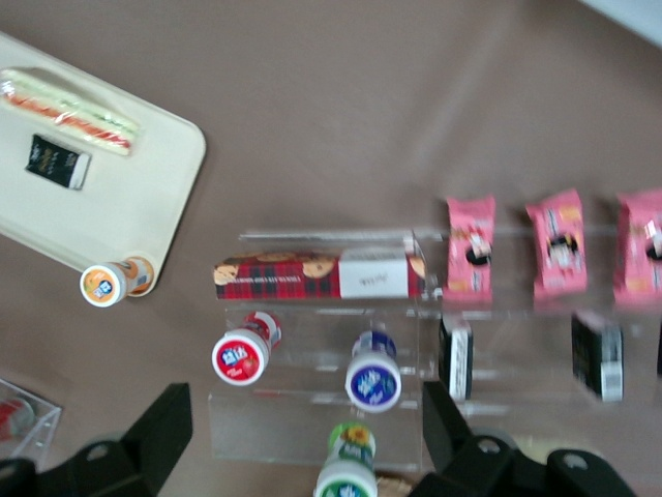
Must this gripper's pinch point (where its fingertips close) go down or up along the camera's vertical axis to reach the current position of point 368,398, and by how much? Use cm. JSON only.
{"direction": "down", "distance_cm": 9.4}

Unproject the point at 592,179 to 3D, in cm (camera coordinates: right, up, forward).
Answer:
(32.5, 8.8, 50.1)

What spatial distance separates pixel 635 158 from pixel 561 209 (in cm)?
14.2

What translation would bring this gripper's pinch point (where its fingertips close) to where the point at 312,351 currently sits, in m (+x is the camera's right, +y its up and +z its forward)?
(-0.021, -0.087, 0.391)

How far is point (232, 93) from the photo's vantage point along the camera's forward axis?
53.5 centimetres

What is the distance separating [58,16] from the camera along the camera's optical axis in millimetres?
547

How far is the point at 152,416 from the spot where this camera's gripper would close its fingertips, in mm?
59

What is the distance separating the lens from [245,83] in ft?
1.743

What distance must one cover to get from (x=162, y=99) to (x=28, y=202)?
263 mm

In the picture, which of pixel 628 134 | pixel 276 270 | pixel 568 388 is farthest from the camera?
pixel 568 388

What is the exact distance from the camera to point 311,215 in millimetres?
546

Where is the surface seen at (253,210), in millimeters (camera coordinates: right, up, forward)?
(-113, 53, 554)

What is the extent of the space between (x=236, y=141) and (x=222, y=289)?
212 millimetres

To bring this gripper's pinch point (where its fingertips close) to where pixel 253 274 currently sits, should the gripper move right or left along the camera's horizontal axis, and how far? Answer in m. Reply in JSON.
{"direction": "left", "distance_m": 0.082}

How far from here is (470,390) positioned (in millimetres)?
413

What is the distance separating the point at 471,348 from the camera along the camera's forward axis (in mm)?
407

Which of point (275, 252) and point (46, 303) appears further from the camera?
point (46, 303)

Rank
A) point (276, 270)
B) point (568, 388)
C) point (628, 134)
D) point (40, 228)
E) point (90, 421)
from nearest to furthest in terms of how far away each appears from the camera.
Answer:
1. point (276, 270)
2. point (628, 134)
3. point (568, 388)
4. point (40, 228)
5. point (90, 421)

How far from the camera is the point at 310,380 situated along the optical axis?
54.9 cm

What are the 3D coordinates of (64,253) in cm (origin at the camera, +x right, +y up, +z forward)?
(-40.7, -0.6, 59.4)

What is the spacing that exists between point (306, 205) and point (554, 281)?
1.053 ft

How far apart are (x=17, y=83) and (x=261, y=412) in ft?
1.554

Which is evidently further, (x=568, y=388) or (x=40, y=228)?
(x=40, y=228)

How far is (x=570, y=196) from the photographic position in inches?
17.90

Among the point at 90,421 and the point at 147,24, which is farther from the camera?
the point at 90,421

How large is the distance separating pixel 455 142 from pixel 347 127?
14.2 centimetres

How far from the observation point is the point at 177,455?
0.127 metres
